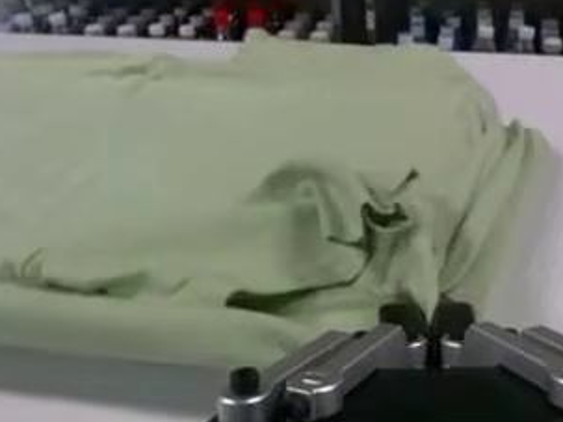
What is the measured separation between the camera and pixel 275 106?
0.42 m

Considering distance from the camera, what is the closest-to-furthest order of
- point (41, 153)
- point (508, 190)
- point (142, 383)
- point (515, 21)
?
point (142, 383), point (508, 190), point (41, 153), point (515, 21)

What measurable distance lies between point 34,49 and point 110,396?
1.441ft

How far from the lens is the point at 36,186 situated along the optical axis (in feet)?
1.16

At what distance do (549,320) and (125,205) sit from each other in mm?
212

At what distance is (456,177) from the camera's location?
0.32 meters

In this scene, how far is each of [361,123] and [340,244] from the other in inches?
5.77

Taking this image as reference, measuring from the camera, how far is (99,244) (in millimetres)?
312

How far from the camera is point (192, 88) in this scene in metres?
0.45

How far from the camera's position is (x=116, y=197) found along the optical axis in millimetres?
336

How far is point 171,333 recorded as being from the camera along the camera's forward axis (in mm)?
244

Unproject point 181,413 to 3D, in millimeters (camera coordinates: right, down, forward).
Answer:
(-33, 70, 230)

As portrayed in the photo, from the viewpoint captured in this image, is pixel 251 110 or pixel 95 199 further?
pixel 251 110

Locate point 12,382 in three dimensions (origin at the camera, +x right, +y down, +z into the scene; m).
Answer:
(-0.096, 0.062, 0.254)

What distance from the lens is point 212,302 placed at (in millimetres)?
255

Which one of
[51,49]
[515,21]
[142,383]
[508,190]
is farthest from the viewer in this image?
[515,21]

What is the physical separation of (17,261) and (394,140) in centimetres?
20.4

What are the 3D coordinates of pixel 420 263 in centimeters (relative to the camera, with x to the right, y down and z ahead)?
(5.8, 2.2, 25.1)

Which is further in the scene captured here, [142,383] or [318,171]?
[318,171]

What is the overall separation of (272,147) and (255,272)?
12.6 centimetres

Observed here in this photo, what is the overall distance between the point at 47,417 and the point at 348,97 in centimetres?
27.2

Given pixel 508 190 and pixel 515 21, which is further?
pixel 515 21

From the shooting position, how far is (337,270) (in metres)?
0.27
